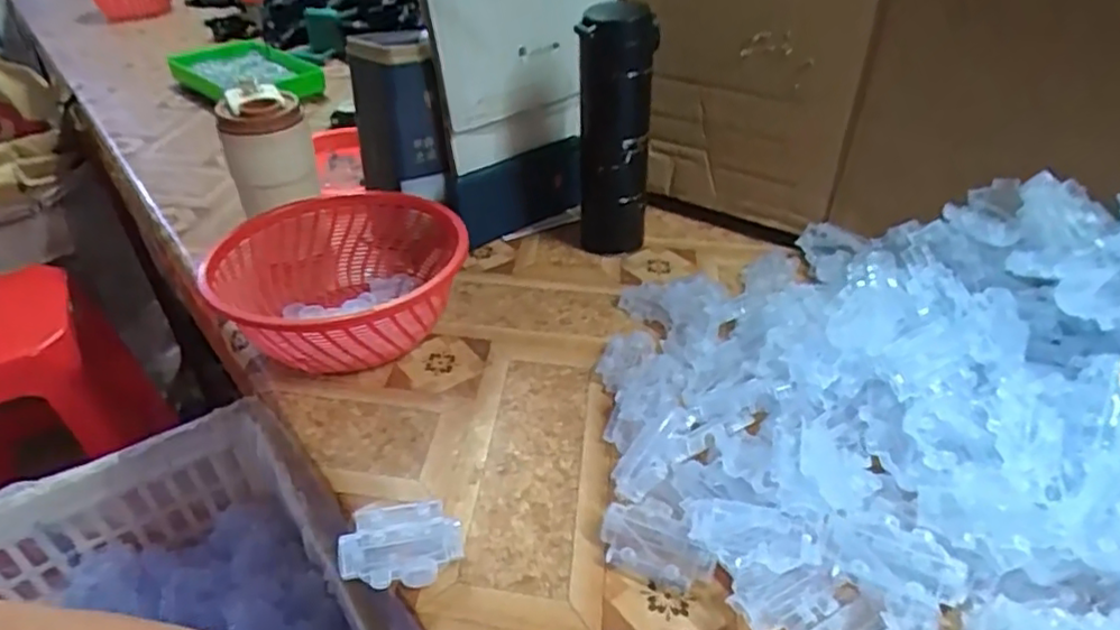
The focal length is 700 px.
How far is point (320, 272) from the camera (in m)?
0.56
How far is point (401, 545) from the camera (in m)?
0.40
